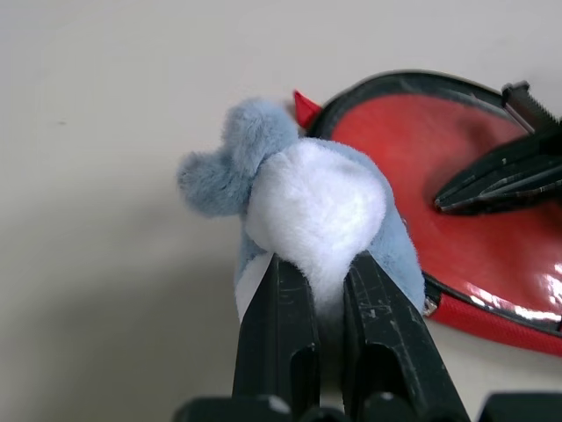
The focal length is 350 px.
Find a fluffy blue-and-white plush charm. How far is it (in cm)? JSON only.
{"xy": [308, 202], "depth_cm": 7.5}
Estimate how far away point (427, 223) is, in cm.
17.5
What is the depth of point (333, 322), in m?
0.07
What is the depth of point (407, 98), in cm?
23.2
